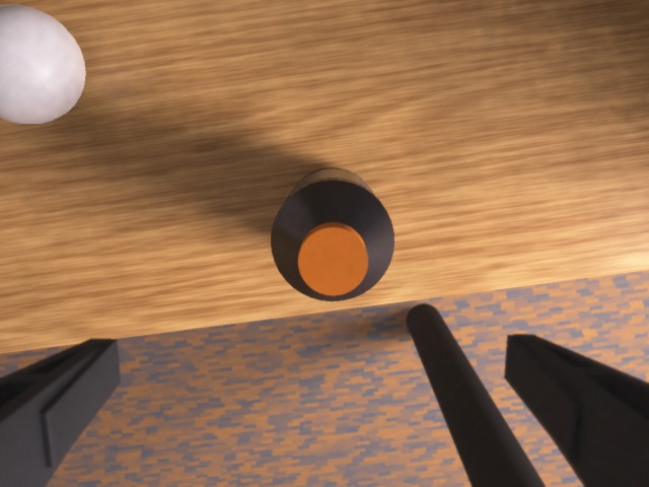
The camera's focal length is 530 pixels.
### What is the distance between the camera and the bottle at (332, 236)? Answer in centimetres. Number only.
22.4

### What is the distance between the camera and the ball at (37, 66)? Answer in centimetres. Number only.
28.7

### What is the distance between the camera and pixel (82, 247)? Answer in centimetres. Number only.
36.7

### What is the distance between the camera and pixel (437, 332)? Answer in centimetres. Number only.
116.4

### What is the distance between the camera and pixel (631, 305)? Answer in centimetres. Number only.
135.5

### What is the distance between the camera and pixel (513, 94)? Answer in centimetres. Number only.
34.4

